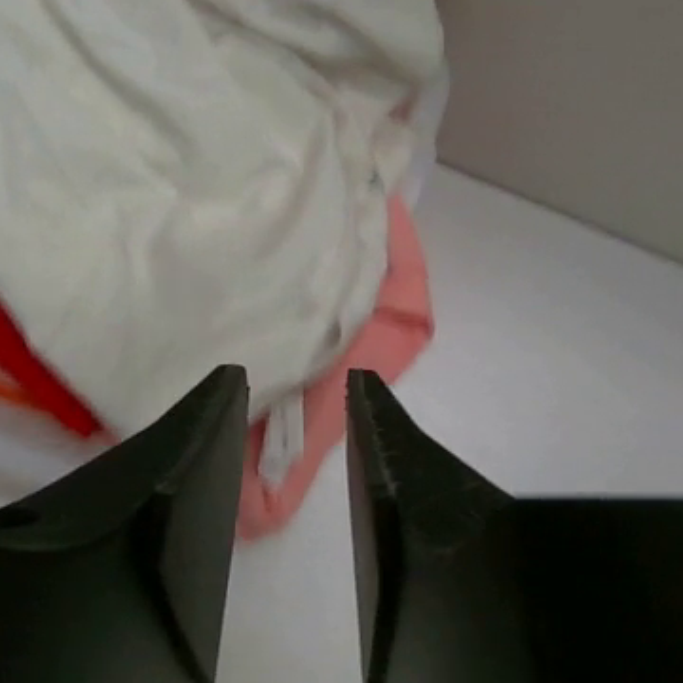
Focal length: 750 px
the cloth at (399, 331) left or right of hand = right
